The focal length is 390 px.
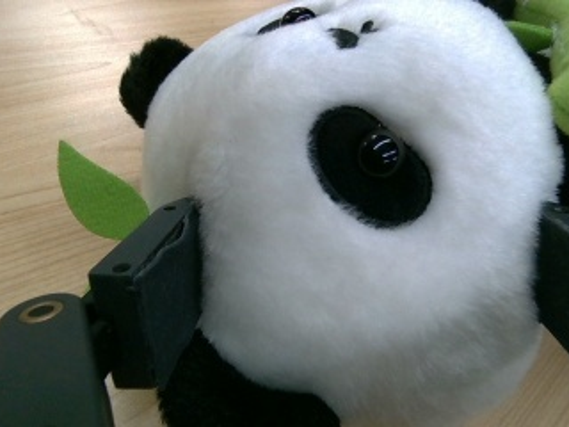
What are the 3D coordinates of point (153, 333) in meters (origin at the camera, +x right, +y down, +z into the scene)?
(-0.022, 0.021, 0.069)

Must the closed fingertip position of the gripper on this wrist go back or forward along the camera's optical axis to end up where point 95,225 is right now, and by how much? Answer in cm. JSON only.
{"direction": "forward", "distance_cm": 4.0}

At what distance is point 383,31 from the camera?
0.078m

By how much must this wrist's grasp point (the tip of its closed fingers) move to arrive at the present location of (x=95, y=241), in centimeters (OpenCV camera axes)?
(-9.1, 0.3, 3.9)

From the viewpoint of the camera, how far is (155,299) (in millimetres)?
69

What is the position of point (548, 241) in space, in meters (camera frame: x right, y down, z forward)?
(0.052, 0.005, 0.071)

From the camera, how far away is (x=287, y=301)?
3.03 inches

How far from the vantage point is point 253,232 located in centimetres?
8.1

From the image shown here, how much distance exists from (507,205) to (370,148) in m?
0.029

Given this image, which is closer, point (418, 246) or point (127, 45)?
point (418, 246)

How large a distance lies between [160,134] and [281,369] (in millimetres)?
66

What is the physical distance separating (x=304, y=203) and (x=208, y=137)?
0.027 meters

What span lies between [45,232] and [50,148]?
0.139 ft

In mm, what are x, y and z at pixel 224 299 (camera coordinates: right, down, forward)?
(-13, 18, 84)

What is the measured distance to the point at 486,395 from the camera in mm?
78

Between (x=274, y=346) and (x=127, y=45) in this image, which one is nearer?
(x=274, y=346)

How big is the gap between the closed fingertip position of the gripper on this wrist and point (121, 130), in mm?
129

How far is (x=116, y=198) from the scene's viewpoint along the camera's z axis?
6.21 inches

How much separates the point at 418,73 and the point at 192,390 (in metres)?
0.079

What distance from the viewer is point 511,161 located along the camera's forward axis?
0.235ft

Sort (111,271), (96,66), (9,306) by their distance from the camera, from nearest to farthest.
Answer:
(111,271)
(9,306)
(96,66)

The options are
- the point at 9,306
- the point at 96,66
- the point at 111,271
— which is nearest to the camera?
the point at 111,271

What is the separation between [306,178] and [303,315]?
0.027 metres

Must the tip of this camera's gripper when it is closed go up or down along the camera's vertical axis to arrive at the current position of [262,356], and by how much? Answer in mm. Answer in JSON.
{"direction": "down", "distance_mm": 22}

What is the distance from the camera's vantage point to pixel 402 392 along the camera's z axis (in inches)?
2.96

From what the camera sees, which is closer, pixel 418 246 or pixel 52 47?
pixel 418 246

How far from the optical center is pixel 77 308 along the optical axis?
2.56 inches
